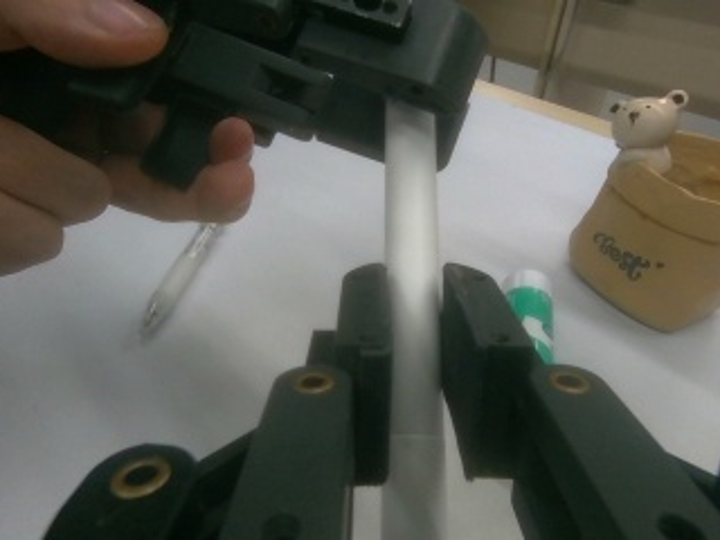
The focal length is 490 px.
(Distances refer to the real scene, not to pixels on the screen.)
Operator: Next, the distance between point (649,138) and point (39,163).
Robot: 23.5 cm
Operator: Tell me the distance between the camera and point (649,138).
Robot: 21.9 cm
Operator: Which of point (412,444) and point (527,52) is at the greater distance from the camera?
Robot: Point (527,52)
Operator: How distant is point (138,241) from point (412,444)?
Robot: 26.2 cm
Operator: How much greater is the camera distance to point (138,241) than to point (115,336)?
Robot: 5.9 cm
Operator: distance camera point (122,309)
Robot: 25.3 cm
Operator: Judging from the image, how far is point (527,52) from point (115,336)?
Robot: 166.1 cm
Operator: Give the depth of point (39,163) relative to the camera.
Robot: 12.7 cm
